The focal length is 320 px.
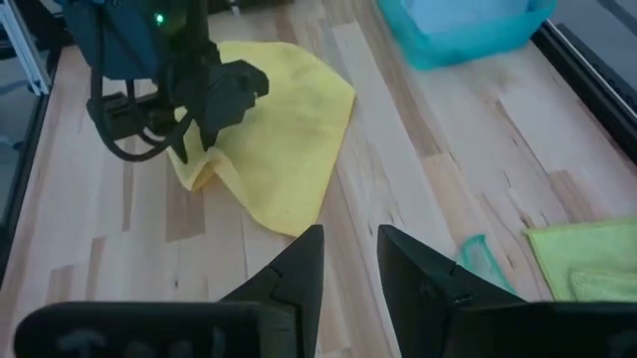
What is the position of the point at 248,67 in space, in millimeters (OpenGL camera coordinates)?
(-78, 127, -355)

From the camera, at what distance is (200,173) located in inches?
15.24

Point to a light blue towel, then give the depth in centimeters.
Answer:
(453, 15), 49.6 centimeters

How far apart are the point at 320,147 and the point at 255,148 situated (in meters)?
0.084

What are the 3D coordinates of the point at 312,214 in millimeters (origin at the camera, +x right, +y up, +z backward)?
(-8, -36, -364)

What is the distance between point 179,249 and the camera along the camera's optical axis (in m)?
0.358

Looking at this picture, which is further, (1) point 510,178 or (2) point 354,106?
(2) point 354,106

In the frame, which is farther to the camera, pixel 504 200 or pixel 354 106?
pixel 354 106

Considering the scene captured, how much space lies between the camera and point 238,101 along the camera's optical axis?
321 mm

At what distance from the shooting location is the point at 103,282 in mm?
347

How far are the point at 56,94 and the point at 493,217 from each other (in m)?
0.636

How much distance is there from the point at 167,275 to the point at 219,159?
0.464 feet

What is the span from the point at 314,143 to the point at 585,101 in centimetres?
34.5

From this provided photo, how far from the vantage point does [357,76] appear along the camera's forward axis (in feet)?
1.504

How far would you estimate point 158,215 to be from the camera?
380 millimetres

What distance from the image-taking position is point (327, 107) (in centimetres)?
43.1

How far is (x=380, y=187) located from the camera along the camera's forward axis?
37.3cm

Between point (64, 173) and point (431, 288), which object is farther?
point (64, 173)
